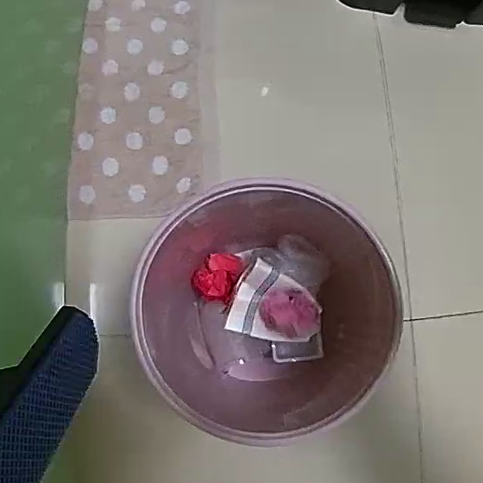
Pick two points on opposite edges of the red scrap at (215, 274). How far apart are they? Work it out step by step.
True size ~ 5.8 cm
Edge pixels: (205, 302), (225, 252)
Size in pixels = sqrt((225 - 205)**2 + (302 - 252)**2) = 54 px
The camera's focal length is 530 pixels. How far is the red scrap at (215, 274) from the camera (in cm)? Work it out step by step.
Depth = focal length * true size / size in pixels = 530 * 5.8 / 54 = 56.9 cm
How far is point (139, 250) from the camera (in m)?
0.66
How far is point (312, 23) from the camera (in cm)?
82.6
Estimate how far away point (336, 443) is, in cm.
64.0
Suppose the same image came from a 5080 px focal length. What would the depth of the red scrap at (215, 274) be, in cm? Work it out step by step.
Depth = focal length * true size / size in pixels = 5080 * 5.8 / 54 = 545.6 cm
